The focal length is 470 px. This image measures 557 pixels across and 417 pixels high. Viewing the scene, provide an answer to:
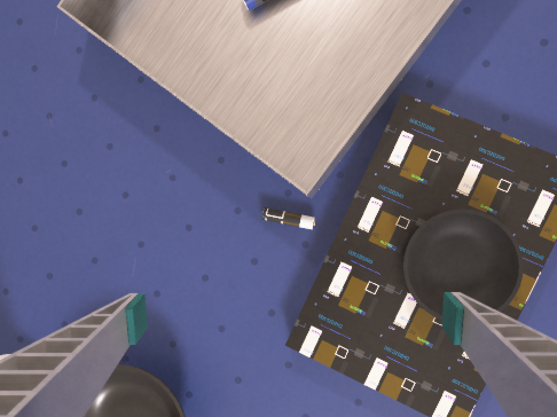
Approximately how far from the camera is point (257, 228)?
40.7cm

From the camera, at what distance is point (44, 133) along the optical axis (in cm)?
43.9

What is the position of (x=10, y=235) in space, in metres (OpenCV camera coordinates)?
(-0.249, 0.026, 0.439)

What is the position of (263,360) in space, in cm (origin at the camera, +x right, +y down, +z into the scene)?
(-1.3, 13.2, 40.1)

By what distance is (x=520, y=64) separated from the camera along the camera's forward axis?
38.2 centimetres

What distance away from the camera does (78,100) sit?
1.429 feet

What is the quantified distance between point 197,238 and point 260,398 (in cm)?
14.9

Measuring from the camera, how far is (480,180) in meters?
0.364

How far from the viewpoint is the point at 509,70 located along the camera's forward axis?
1.258 feet

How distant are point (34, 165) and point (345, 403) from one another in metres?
0.352

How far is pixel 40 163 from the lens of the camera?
1.437 ft

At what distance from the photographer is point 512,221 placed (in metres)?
0.359

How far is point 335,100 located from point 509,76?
141 mm

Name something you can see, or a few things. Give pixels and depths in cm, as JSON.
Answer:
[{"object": "battery", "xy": [288, 218], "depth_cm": 39.3}, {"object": "tray", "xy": [276, 48], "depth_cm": 40.8}, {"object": "book", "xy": [375, 233], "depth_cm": 37.4}, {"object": "bowl", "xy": [463, 260], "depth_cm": 35.9}]

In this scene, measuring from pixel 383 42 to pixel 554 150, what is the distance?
0.163 m
